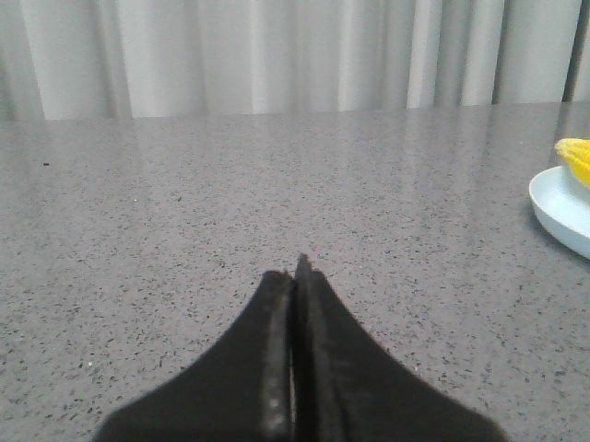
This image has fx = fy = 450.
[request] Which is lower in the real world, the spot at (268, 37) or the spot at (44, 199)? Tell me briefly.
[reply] It's the spot at (44, 199).
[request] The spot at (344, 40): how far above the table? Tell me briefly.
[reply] It's 3.9 inches up.
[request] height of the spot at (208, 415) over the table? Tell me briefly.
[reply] Its height is 4.2 inches.
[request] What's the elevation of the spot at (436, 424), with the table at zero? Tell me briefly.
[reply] Its height is 4.1 inches.
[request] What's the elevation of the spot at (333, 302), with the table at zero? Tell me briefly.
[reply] It's 3.7 inches up.
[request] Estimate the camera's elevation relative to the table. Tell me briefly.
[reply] The camera is at 6.1 inches.
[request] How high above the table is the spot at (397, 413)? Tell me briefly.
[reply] Its height is 4.1 inches.
